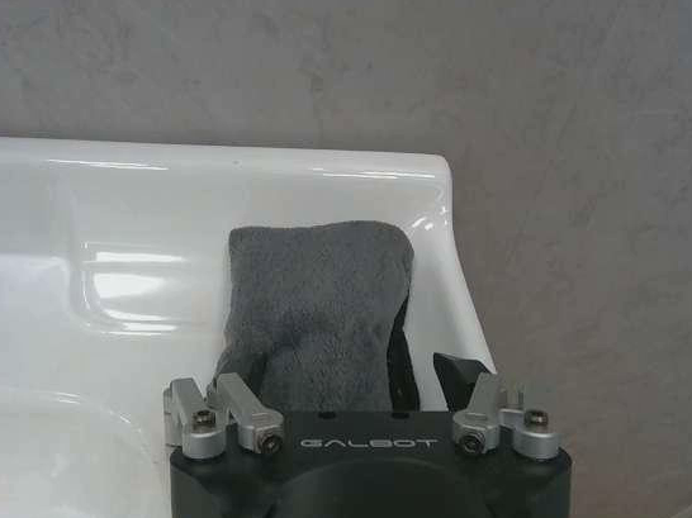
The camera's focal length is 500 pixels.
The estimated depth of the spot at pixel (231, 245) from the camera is 249 mm.
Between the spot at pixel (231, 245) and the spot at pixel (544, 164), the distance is 210 mm.
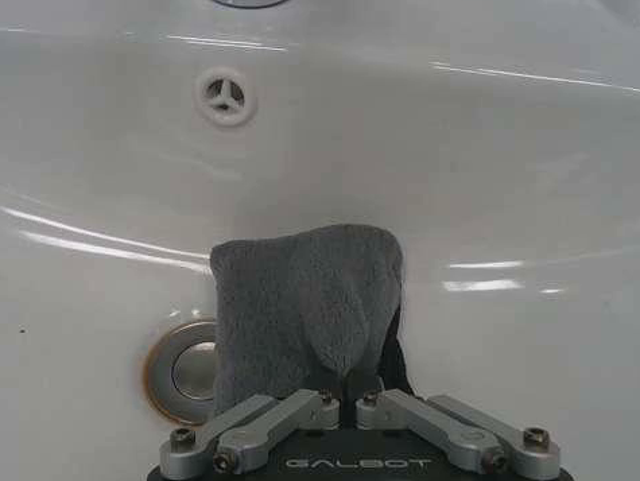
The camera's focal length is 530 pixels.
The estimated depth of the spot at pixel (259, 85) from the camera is 245 mm.
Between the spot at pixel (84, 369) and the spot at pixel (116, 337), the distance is 22 mm.
